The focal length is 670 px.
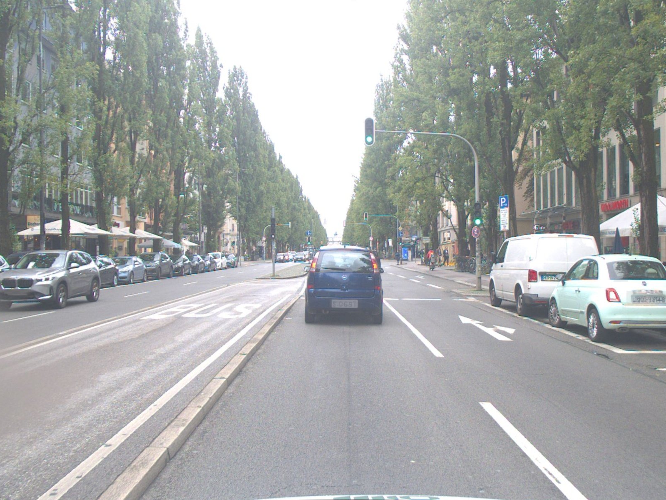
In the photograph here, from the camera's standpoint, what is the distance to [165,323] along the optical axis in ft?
43.2

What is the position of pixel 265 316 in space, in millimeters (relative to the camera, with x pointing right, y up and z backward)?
(-1456, -1378, -14594)

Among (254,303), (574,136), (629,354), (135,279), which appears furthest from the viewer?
(135,279)

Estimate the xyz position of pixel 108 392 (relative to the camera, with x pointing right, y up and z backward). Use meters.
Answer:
(-2.24, -1.36, -6.79)

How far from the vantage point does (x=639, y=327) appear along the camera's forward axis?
1201 cm

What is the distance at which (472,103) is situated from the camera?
1533 inches

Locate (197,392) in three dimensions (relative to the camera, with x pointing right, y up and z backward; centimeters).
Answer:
(-136, -137, -684)

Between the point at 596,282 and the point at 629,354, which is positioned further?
the point at 596,282

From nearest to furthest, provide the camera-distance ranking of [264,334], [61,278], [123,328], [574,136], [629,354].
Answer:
[629,354], [264,334], [123,328], [61,278], [574,136]

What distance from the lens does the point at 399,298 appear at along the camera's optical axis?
21798 mm

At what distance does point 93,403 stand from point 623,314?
8.79 m

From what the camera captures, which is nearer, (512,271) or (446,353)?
(446,353)

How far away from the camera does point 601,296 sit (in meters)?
11.7

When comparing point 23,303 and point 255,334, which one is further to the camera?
point 23,303

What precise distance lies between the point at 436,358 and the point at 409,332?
3176 mm

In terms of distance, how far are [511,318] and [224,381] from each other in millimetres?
9808

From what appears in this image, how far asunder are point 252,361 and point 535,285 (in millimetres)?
8824

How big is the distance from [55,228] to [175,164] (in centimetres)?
2029

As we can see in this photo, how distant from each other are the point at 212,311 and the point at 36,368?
7807 millimetres

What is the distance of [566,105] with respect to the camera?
25174 millimetres

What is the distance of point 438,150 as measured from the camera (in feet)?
152

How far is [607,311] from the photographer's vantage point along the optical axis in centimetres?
1146

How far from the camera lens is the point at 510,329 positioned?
527 inches
